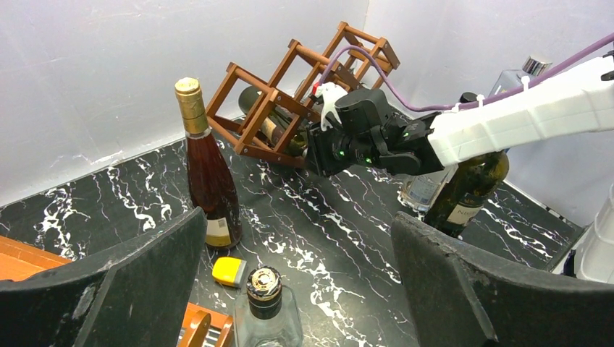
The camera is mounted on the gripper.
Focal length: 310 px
Operator: If a cover slid in from the right edge of the image, would the wine bottle located at [478, 177] be hidden after or before the black cap located at [265, 277]?
Robot: before
Operator: For a grab at the centre of this view, which way should the robot correct to get the wine bottle located at [478, 177], left or right?
Robot: right
Operator: If the image is covered over from the bottom upward, is the wine bottle located at [478, 177] hidden before the black cap located at [265, 277]?
Robot: no
